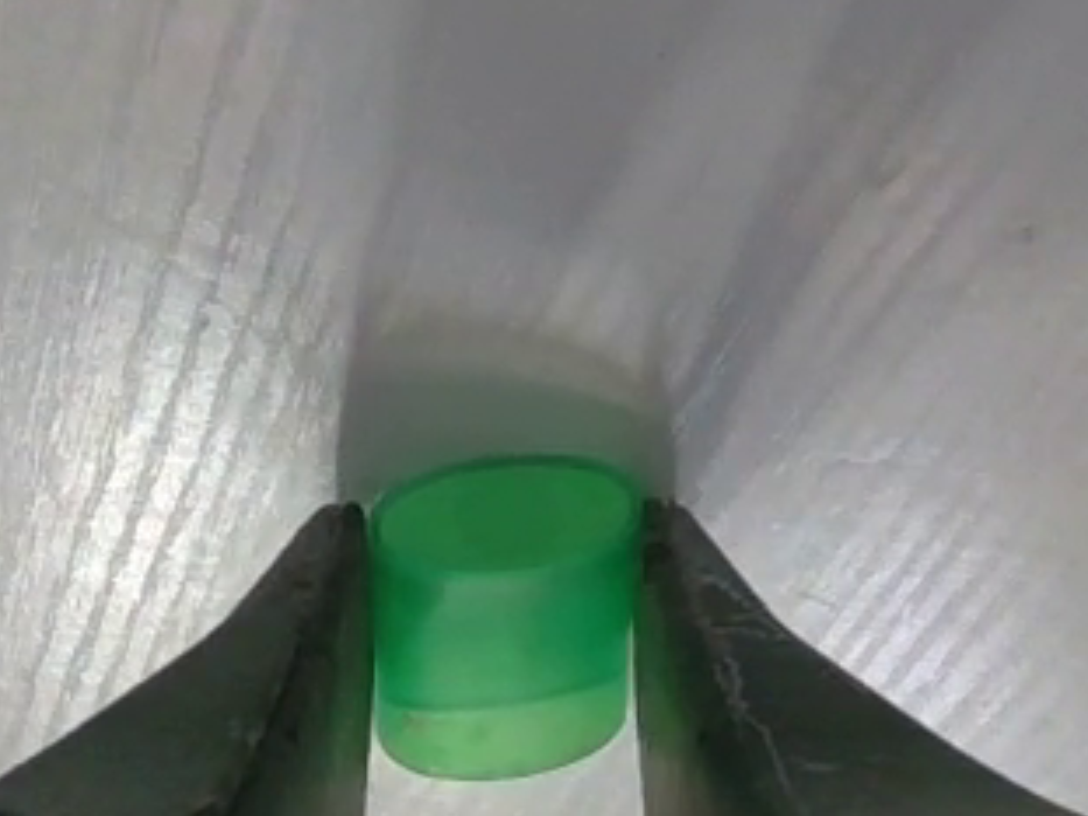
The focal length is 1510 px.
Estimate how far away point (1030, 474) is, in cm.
14.6
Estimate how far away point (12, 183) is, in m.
0.127
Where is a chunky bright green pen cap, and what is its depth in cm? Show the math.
Location: (498, 537)
Endpoints: (500, 458), (517, 777)
Apparent span = √((517 - 500)² + (777 - 458)²) = 319 px
Physical span ≈ 3.0 cm
Distance from the camera = focal length × physical span / apparent span = 1510 × 3.0 / 319 = 14.2 cm
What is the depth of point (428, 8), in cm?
11.5
